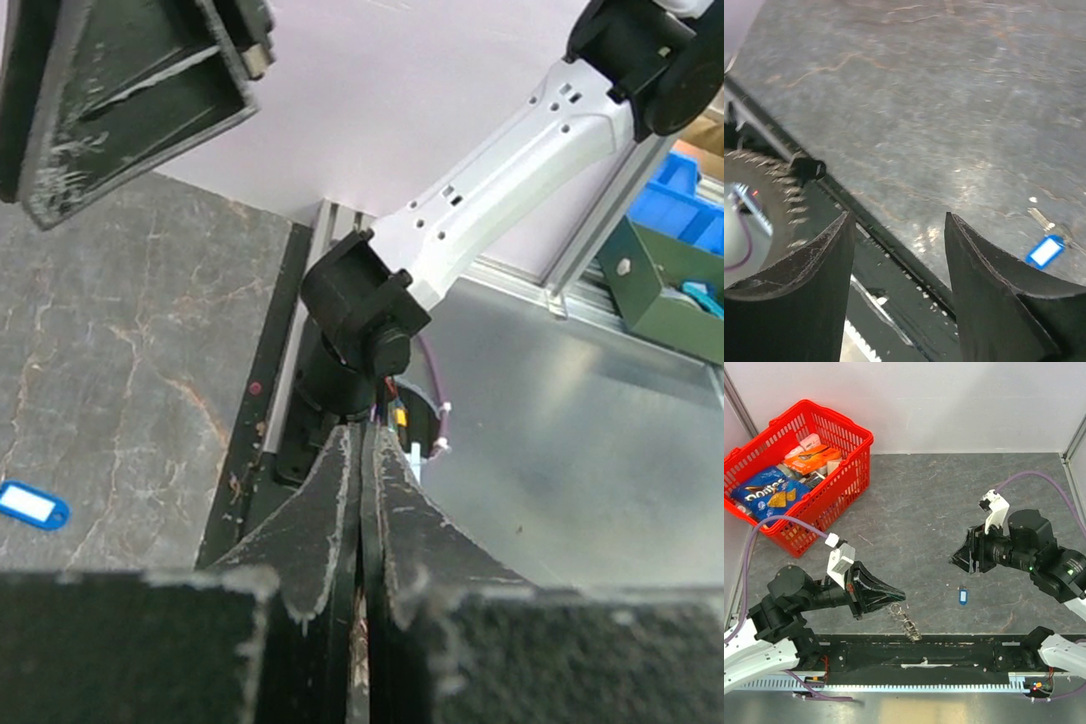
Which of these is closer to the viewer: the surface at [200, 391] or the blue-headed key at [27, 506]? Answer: blue-headed key at [27, 506]
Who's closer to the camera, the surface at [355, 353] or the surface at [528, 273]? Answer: surface at [355, 353]
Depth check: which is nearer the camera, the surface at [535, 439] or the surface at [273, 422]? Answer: surface at [273, 422]
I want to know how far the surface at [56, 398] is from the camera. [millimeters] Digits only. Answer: 523
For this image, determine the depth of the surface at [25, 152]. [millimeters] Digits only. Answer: 225
